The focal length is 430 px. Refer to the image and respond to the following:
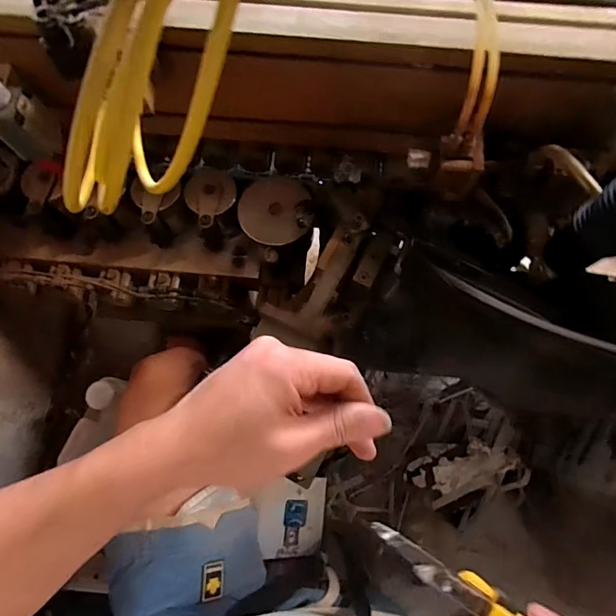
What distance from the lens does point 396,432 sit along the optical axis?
834mm

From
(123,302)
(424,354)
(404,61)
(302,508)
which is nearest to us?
(404,61)

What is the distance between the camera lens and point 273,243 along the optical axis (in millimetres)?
554

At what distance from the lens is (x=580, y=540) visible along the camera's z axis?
0.75m

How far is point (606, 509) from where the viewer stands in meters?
0.73

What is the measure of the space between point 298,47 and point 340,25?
0.04 m

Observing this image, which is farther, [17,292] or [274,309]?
[17,292]

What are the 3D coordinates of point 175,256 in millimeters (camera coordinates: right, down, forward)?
(-189, -74, 613)

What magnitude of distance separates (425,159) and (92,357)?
0.78 m

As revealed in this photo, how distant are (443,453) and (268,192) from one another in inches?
20.71

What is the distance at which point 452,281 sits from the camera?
55.0 centimetres

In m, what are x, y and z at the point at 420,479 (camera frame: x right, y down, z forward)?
(0.191, 0.290, 0.723)

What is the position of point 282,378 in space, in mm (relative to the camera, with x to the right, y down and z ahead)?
(-15, 41, 250)

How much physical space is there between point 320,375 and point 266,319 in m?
0.23

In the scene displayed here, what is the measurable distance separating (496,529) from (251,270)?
2.076 feet

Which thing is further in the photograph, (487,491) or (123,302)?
(487,491)

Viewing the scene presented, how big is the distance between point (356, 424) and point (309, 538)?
21.23 inches

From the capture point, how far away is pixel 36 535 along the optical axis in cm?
24.8

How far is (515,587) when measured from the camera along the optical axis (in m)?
0.77

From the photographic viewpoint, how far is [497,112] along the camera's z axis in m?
0.51

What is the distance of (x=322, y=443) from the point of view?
10.22 inches

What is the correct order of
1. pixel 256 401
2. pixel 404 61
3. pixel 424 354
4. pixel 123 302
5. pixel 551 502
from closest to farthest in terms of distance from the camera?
pixel 256 401
pixel 404 61
pixel 424 354
pixel 123 302
pixel 551 502

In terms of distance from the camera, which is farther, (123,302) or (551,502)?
(551,502)
